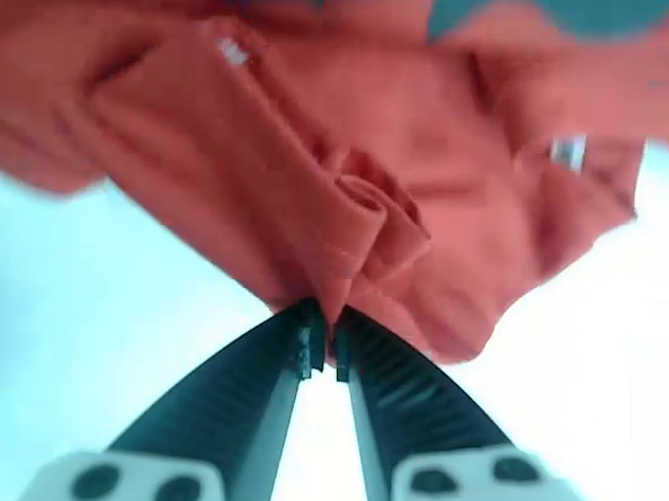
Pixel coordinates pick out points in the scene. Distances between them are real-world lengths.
The direct distance between pixel (213, 482) and pixel (136, 225) works out to 11.3 cm.
The real-world distance between pixel (431, 268) and pixel (630, 302) is approximately 7.7 cm.
Pixel (528, 161) is at a depth of 15.9 cm.
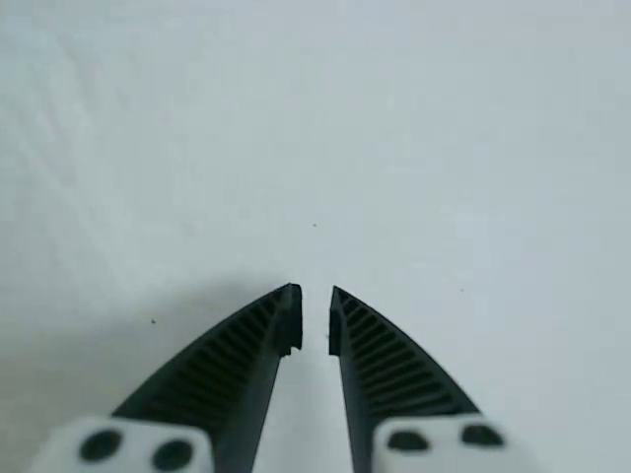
The direct distance between pixel (373, 293) and pixel (404, 223) works out to 2.8 cm.
The real-world distance between pixel (517, 419) and pixel (606, 57) is approximately 15.3 cm.
Pixel (404, 223) is at a depth of 15.9 cm.
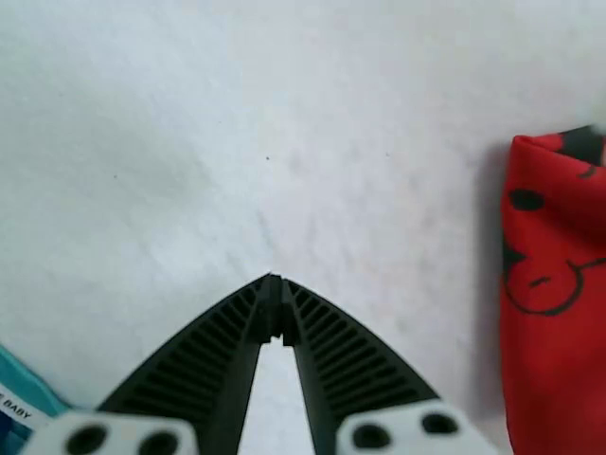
The direct distance between pixel (367, 257) and pixel (106, 108) works out to 11.3 cm.
The real-world distance between pixel (71, 279) and pixel (294, 18) is approximately 13.5 cm.
Pixel (301, 120) is at a depth of 15.4 cm.
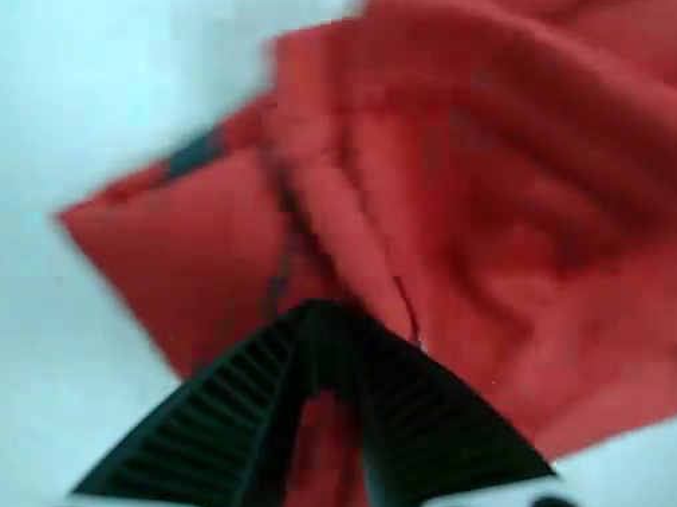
The direct distance between pixel (237, 43) and pixel (469, 220) works out to 6.5 cm.
The real-world distance between pixel (475, 42) and pixel (326, 24) is approximately 3.1 cm.
Pixel (133, 377) is at a depth of 16.7 cm.
